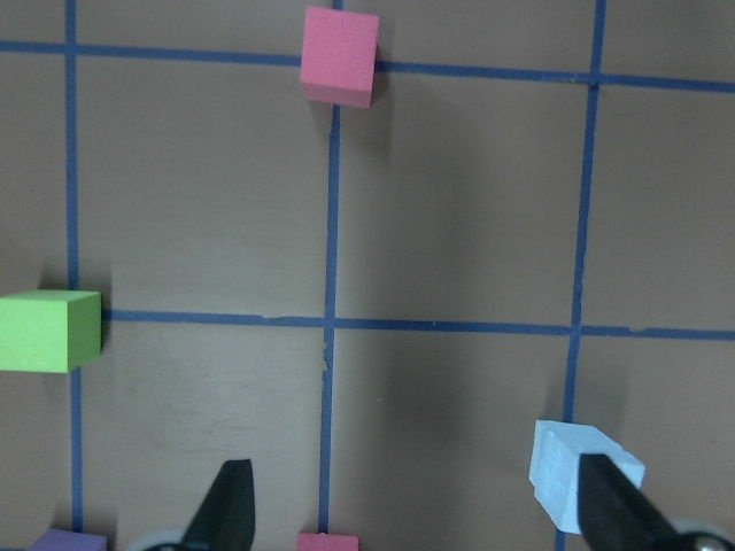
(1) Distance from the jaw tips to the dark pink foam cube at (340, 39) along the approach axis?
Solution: 29.7 centimetres
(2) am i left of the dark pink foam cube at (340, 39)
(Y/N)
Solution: N
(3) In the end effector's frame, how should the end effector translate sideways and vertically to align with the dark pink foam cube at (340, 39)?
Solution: 3.9 centimetres left, 21.8 centimetres up
